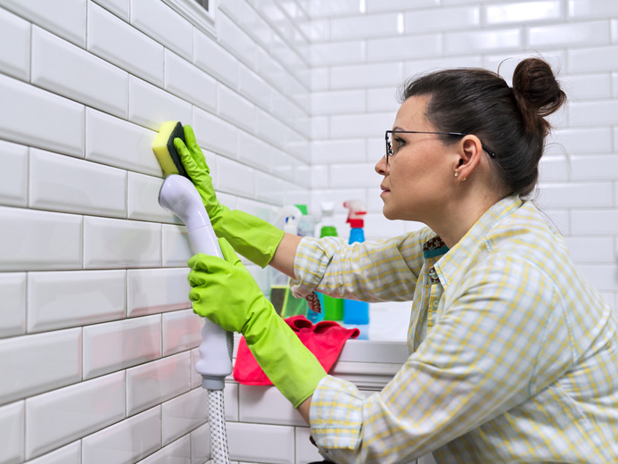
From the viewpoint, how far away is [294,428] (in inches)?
47.2

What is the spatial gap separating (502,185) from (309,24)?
1.27 m

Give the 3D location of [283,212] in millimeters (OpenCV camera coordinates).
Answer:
(-71, -52, 1562)

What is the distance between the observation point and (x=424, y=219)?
1.09m

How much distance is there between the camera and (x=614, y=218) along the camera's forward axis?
1844mm

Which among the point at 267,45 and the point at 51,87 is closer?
the point at 51,87

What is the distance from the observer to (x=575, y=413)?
867mm

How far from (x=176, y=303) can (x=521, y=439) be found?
0.66m

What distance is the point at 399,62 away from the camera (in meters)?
2.01

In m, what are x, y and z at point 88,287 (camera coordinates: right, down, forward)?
(-0.33, 0.08, 0.85)

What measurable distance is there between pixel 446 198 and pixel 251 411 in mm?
612

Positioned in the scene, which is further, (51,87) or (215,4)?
(215,4)

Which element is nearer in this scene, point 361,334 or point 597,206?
point 361,334

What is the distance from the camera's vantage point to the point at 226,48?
134 centimetres

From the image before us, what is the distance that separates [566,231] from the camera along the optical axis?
1880 mm

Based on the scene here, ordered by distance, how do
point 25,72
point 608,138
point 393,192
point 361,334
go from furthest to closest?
point 608,138 > point 361,334 > point 393,192 > point 25,72

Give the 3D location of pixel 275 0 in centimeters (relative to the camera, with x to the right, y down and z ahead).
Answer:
(-10, -68, 169)

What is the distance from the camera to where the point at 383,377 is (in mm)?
1202

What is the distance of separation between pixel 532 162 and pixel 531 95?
0.40ft

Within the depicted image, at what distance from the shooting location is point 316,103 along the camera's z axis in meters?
2.09

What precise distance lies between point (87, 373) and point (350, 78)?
1508 mm

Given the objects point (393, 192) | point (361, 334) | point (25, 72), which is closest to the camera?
point (25, 72)

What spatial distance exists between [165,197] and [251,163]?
516mm
